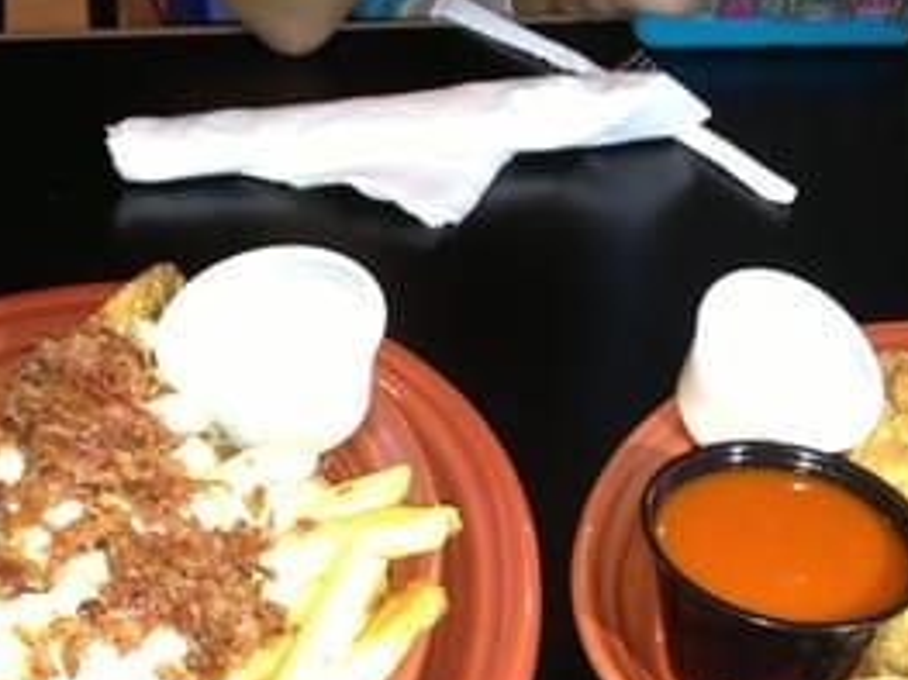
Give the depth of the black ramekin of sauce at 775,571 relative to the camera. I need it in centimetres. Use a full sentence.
In this image, the depth of the black ramekin of sauce at 775,571 is roughly 52.2 cm.

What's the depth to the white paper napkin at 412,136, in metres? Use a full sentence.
The camera sees the white paper napkin at 412,136 at a depth of 0.731 m.

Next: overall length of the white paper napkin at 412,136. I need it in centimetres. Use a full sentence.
Judging from the image, the white paper napkin at 412,136 is about 20.7 cm long.

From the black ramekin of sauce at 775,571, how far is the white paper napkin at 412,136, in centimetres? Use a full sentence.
Measured point to point, the black ramekin of sauce at 775,571 and the white paper napkin at 412,136 are 27.8 cm apart.

